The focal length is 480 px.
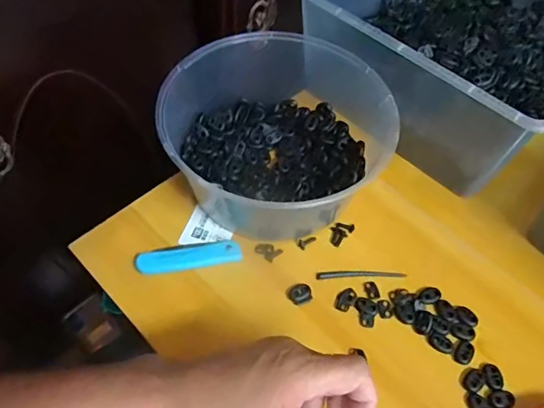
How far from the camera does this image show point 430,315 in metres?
0.45

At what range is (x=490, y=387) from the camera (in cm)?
41.5

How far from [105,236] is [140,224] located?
0.117 feet

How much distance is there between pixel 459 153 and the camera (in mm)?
520

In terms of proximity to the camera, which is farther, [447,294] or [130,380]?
[447,294]

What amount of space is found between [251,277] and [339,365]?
0.18 m

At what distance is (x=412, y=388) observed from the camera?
0.42m

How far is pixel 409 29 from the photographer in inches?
23.60

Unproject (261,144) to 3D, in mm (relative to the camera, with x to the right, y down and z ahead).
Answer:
(-12, -68, 550)

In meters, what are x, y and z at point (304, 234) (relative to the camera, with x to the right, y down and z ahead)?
(0.033, 0.031, 0.491)

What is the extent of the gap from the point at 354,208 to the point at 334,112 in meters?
0.12

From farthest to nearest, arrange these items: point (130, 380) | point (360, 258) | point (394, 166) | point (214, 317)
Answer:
1. point (394, 166)
2. point (360, 258)
3. point (214, 317)
4. point (130, 380)

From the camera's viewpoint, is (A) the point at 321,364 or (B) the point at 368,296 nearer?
(A) the point at 321,364

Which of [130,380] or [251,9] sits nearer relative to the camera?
[130,380]

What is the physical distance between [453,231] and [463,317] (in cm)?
11.4

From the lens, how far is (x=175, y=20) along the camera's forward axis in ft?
1.87

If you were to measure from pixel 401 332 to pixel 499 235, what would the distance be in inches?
7.44

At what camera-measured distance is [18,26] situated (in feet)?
1.59

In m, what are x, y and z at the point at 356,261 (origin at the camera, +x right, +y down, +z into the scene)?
(0.085, 0.058, 0.484)

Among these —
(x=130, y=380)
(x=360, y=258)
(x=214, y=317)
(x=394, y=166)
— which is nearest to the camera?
(x=130, y=380)

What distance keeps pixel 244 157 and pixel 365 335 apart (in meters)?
0.23

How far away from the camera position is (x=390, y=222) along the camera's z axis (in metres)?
0.52

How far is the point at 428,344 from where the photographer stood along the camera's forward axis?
436mm
